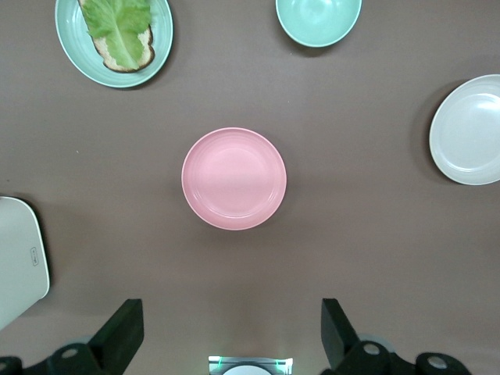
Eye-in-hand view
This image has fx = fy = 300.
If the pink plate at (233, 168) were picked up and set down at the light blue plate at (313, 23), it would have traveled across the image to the right.
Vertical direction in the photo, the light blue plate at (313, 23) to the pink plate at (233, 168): down.
